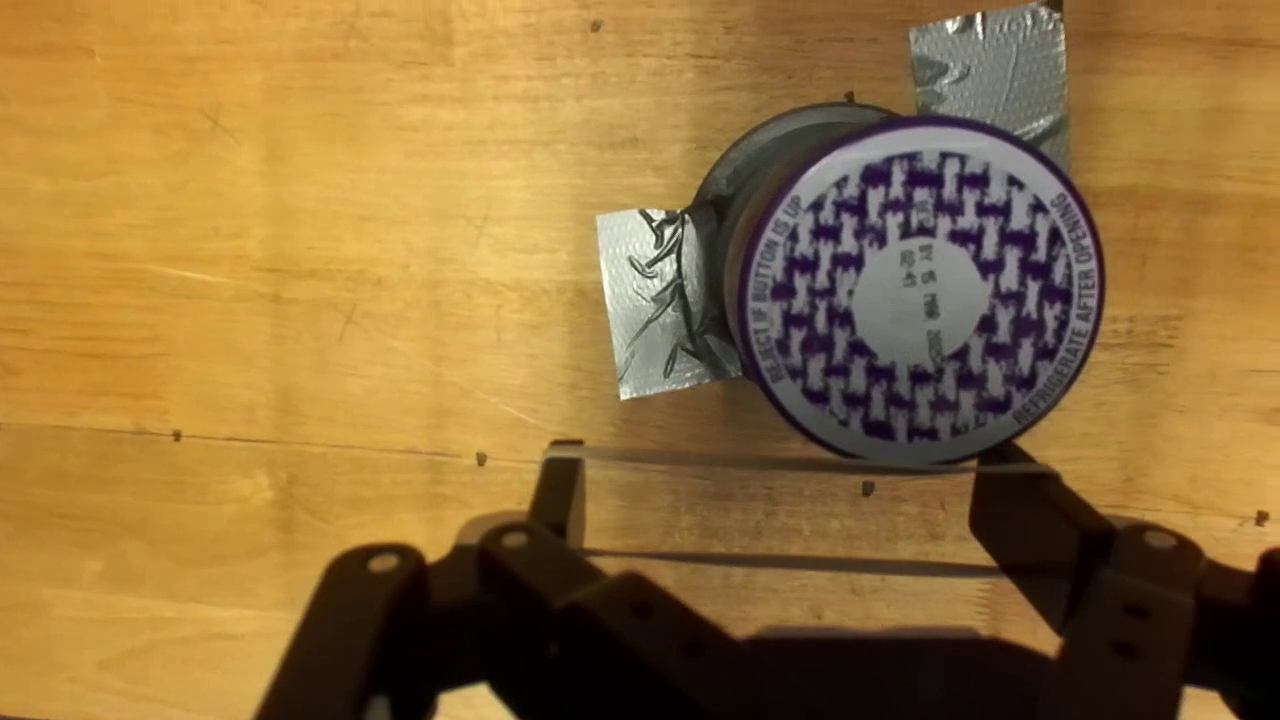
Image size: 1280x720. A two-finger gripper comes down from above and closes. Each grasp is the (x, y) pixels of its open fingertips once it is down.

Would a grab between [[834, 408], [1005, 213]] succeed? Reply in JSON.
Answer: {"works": false, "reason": "too_narrow"}

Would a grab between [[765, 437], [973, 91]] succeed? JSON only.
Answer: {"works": true}

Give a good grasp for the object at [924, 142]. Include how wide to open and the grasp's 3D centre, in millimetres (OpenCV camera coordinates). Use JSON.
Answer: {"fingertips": [[790, 454], [992, 96]], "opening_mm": 88, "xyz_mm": [54, -17, 162]}

